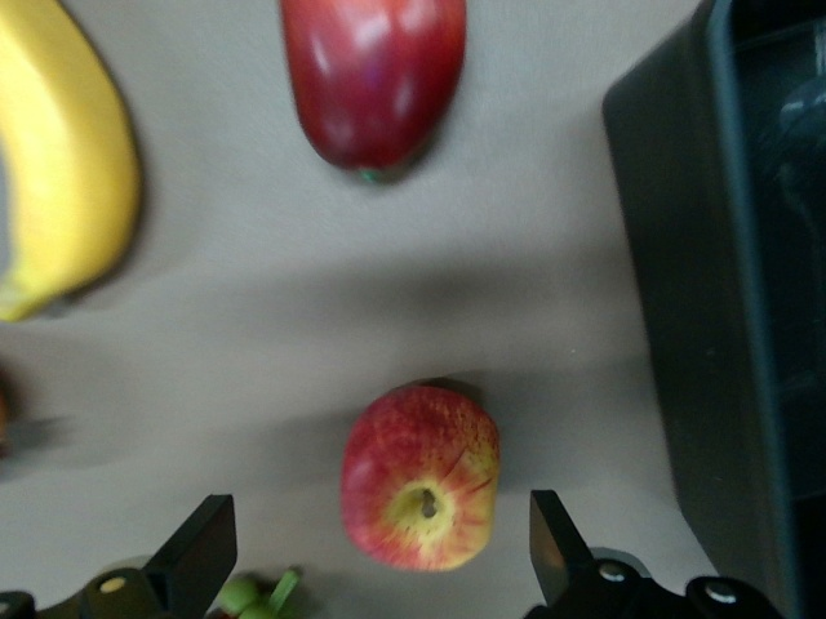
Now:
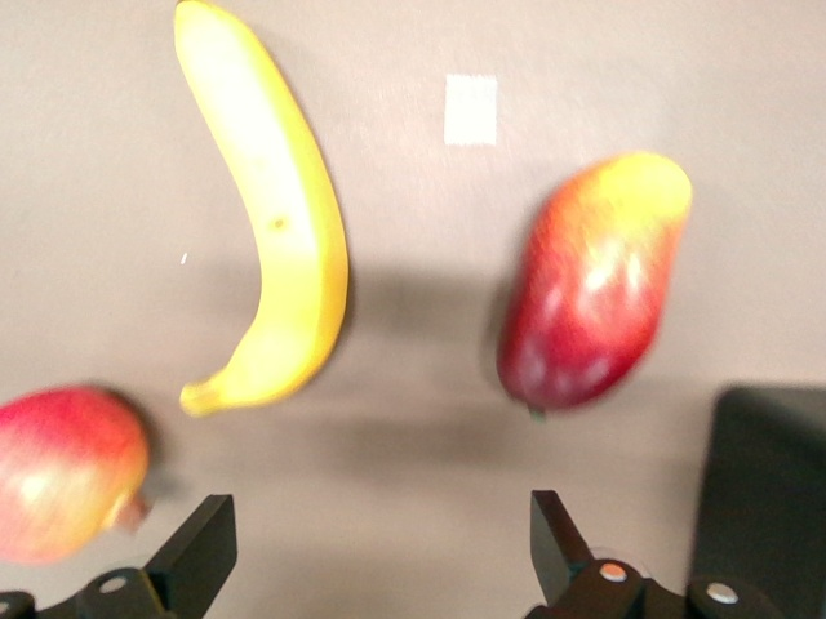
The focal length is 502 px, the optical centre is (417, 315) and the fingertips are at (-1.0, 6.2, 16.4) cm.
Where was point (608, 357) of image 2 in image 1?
[410, 71]
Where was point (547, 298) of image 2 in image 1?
[313, 52]
